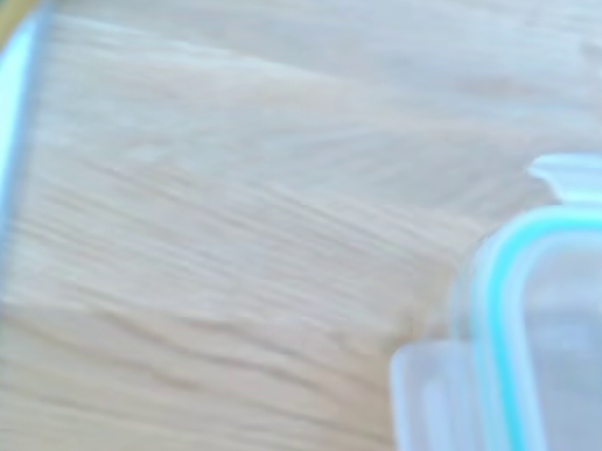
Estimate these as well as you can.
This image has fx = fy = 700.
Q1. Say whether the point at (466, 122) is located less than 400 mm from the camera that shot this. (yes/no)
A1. yes

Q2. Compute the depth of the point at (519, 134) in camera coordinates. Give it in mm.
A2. 307 mm

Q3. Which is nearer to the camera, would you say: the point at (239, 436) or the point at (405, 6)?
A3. the point at (239, 436)

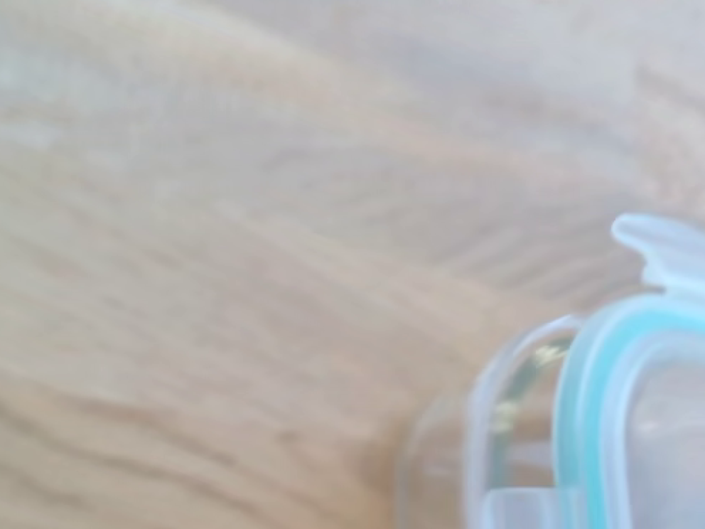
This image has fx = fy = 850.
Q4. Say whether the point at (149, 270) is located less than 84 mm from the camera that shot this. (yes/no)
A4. no

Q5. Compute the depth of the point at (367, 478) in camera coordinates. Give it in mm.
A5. 219 mm

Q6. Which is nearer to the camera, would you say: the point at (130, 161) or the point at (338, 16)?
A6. the point at (130, 161)

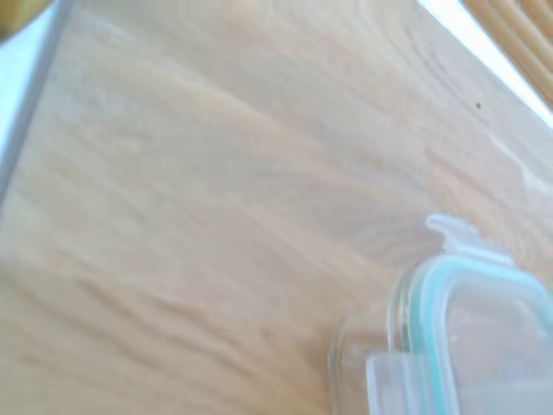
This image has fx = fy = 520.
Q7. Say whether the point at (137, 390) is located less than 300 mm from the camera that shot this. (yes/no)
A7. yes

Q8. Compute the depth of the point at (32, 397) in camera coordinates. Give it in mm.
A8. 148 mm

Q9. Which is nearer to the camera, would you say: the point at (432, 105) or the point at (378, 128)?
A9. the point at (378, 128)

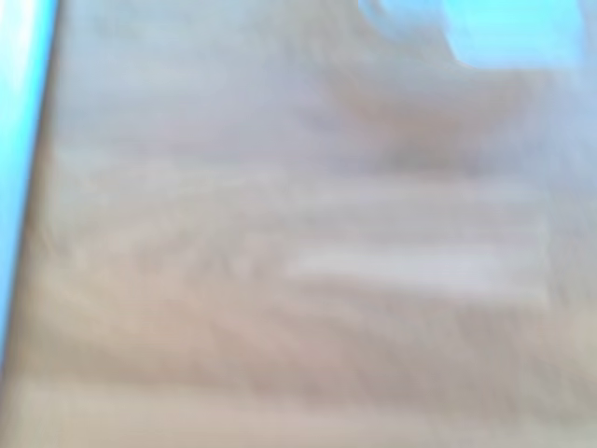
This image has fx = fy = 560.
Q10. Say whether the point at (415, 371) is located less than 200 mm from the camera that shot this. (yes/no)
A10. no

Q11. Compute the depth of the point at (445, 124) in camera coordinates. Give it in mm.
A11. 270 mm

